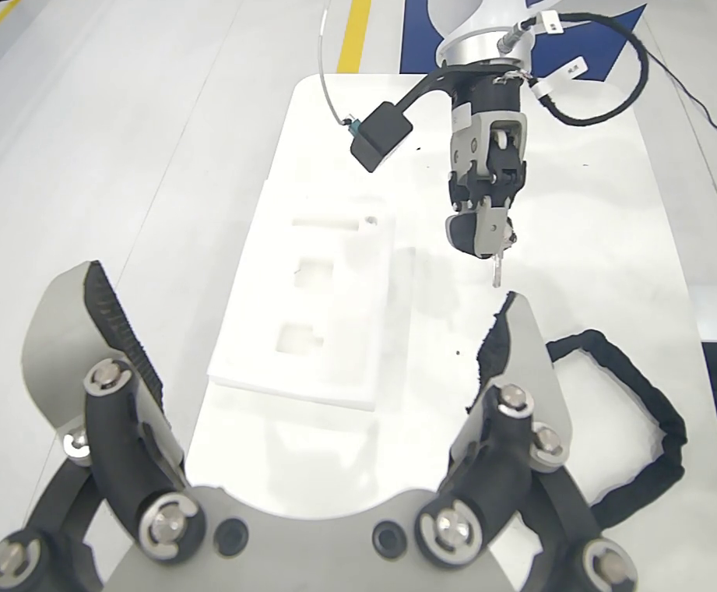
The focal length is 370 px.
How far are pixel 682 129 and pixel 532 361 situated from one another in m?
1.904

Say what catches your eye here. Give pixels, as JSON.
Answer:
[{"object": "key", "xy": [497, 266]}]

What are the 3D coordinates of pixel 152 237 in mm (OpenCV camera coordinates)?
(-754, -211, 1275)

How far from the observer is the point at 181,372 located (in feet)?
3.555

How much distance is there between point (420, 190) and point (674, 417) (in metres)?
0.410

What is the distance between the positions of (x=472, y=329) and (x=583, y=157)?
35.2 centimetres

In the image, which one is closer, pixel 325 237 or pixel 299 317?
pixel 299 317

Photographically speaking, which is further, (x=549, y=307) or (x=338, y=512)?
(x=549, y=307)

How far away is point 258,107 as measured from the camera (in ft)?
5.052

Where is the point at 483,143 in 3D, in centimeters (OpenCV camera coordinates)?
(10.0, -12.2, 30.3)

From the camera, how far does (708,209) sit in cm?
129.6

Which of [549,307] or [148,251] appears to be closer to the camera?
[549,307]

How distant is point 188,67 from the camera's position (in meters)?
1.664

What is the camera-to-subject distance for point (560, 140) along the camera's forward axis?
620 millimetres

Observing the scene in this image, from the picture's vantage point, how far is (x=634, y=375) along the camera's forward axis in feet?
1.441

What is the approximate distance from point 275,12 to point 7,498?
234.6cm

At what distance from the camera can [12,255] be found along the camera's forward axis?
125.0cm

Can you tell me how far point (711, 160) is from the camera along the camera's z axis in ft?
4.526
